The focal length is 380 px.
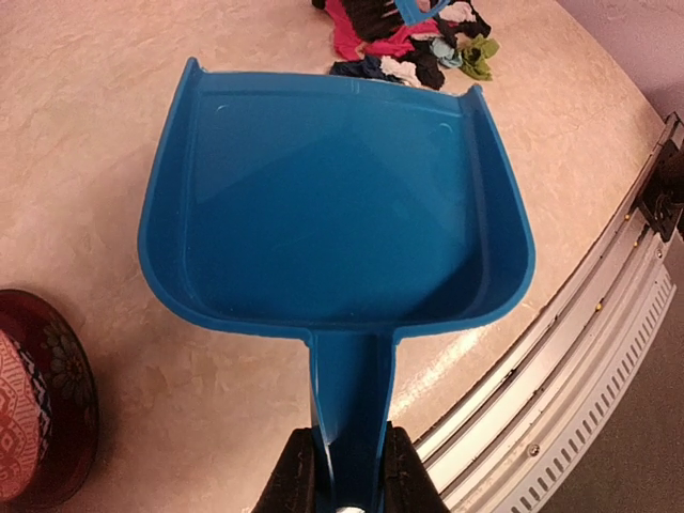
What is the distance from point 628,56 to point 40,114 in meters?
0.832

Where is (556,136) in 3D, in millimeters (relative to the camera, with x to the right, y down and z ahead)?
(227, -129, 345)

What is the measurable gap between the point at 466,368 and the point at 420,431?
0.188 ft

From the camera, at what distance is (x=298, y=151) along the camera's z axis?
127 millimetres

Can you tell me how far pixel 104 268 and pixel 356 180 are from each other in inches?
8.20

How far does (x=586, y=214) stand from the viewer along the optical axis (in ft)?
1.061

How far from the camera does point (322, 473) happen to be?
0.069m

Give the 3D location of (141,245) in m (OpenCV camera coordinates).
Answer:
(-0.051, -0.003, 0.086)

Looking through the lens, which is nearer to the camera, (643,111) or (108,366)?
(108,366)

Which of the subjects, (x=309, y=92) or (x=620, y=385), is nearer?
(x=309, y=92)

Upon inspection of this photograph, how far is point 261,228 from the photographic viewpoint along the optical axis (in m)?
0.117

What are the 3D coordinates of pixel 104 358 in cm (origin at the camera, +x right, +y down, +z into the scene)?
(-16.4, 6.9, 21.7)

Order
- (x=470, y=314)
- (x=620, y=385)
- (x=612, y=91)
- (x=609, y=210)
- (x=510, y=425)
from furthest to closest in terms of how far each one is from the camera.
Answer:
(x=612, y=91), (x=609, y=210), (x=620, y=385), (x=510, y=425), (x=470, y=314)

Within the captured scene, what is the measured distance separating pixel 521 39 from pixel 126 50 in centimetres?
45.2

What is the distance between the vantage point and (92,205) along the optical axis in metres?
0.243

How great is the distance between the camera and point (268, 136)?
12.8cm

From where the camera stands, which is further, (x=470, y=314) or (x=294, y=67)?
(x=294, y=67)

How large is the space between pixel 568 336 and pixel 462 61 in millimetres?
281

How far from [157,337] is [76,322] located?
6.6 centimetres

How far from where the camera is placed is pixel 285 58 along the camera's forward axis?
1.013 feet

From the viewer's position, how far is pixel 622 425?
0.265 m

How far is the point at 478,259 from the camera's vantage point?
0.123 m

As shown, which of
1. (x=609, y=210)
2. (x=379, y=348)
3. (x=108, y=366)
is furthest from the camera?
(x=609, y=210)
